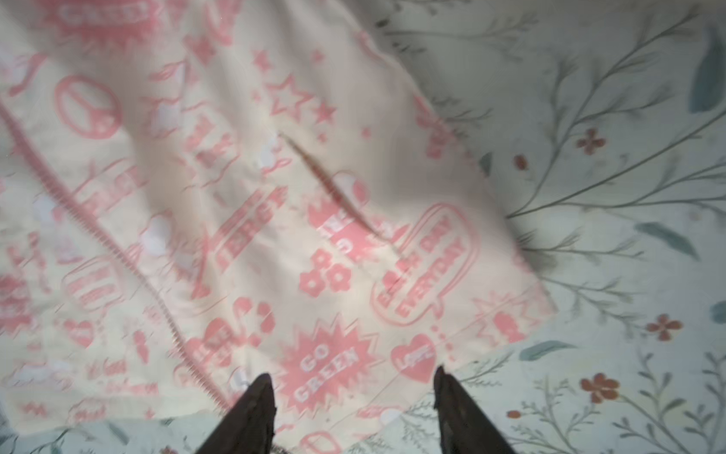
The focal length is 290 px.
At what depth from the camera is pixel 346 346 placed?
18.8 centimetres

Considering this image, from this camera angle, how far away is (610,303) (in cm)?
16.2

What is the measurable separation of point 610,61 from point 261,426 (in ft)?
0.67

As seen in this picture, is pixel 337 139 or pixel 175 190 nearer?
pixel 337 139

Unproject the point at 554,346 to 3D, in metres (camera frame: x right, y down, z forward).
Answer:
(0.114, 0.066, 0.172)

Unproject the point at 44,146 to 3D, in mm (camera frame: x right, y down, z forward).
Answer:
(-229, -54, 207)

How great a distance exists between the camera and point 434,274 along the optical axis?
163 mm

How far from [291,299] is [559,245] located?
0.16 metres

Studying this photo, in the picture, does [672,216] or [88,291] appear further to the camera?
[88,291]

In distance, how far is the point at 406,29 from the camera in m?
0.15

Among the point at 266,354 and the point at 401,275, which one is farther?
the point at 266,354

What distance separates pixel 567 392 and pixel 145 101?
308 mm

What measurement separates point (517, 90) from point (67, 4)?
0.27 metres

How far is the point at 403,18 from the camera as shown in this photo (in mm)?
153

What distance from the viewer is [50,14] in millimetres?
178

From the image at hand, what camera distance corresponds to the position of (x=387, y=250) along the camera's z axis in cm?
16.9

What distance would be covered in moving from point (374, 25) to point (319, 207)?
0.10m

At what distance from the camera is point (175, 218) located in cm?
19.2

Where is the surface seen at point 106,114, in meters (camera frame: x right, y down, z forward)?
(-0.168, -0.069, 0.189)

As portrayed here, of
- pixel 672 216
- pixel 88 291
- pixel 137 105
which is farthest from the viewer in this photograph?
pixel 88 291

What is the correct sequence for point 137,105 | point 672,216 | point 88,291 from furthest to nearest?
1. point 88,291
2. point 137,105
3. point 672,216

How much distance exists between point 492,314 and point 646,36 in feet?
0.47

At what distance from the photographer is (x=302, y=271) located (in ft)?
0.61
